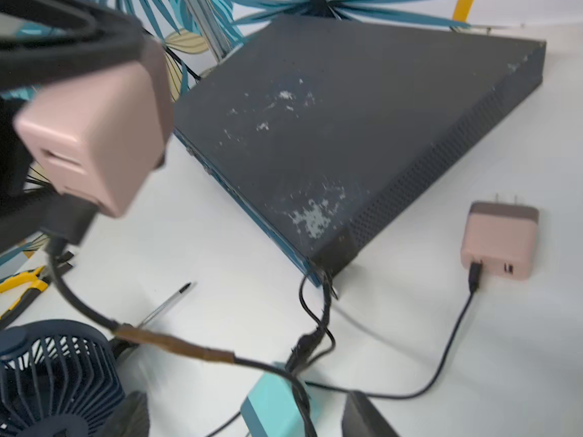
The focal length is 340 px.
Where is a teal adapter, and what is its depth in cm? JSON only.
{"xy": [270, 411], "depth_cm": 24.0}
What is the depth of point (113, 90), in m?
0.097
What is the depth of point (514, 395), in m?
0.207
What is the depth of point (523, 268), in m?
0.232
